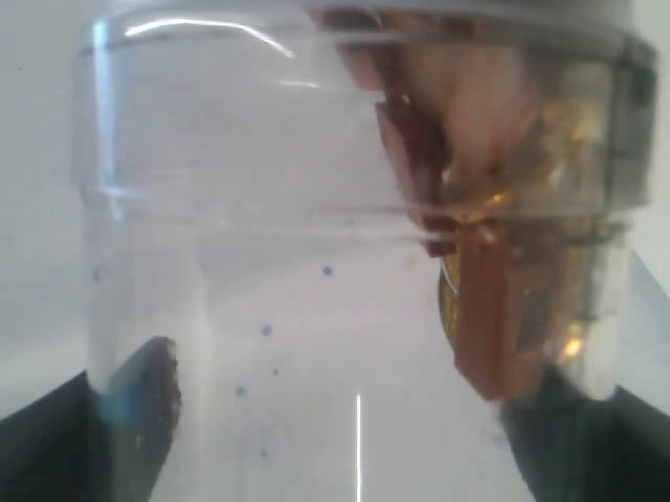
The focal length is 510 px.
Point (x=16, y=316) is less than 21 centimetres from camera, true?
No.

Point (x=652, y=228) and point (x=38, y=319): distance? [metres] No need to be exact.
Just about 0.51 metres.

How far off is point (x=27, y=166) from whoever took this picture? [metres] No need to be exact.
Approximately 0.41 metres.

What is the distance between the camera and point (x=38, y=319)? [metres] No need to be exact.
That's 0.40 metres.

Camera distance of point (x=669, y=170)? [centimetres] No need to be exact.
About 39 centimetres.

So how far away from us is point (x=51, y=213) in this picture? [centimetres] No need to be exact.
Its depth is about 41 centimetres.

